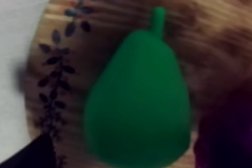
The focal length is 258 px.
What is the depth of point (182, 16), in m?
0.154
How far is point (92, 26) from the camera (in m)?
0.148
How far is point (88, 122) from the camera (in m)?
0.136
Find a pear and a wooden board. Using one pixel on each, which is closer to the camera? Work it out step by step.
Pear: at (139, 107), depth ≈ 12.5 cm
Wooden board: at (244, 17), depth ≈ 15.8 cm
Compare the depths: 12.5 < 15.8
Closer: pear
